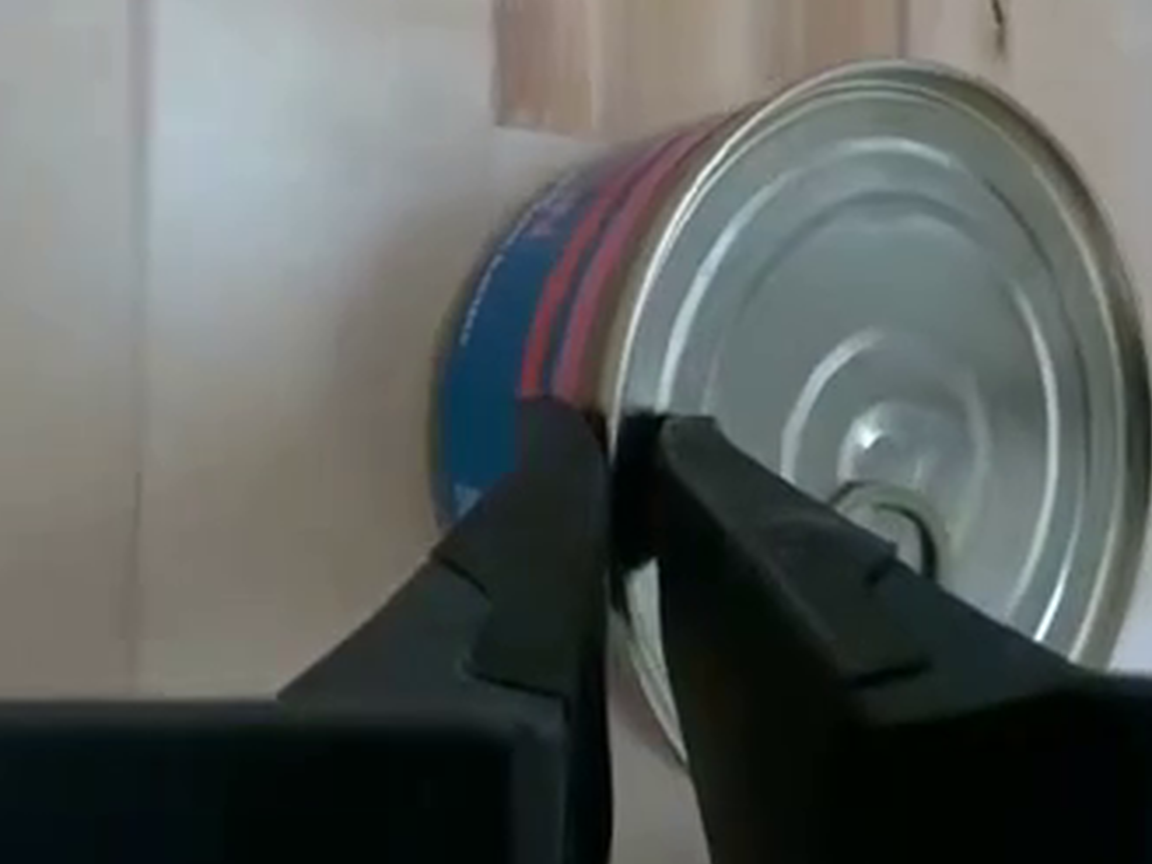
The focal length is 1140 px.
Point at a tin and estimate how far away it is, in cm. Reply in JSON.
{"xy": [824, 274], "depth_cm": 12.1}
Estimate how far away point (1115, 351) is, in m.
0.138
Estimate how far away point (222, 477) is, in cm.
12.5
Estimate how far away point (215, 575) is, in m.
0.124
